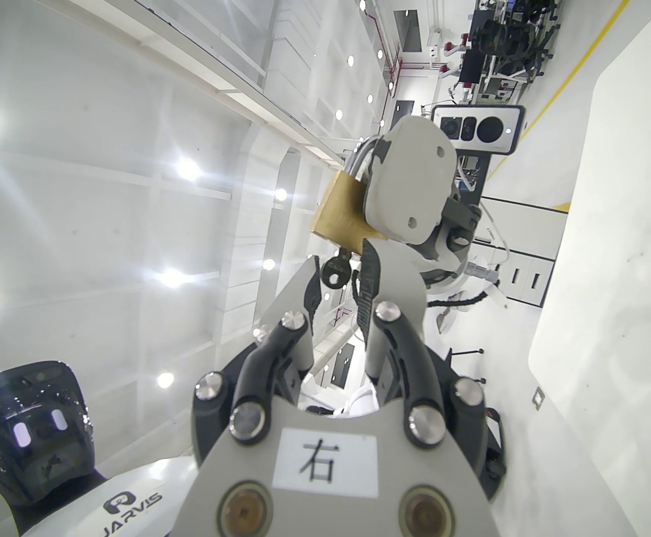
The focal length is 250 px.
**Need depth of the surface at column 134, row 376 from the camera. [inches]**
120.4

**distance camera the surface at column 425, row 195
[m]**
0.144

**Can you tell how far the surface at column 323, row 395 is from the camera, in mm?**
5992

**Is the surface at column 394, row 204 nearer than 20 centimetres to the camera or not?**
yes

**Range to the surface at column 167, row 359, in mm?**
3481

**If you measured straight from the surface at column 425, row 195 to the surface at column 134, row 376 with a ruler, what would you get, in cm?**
422.4

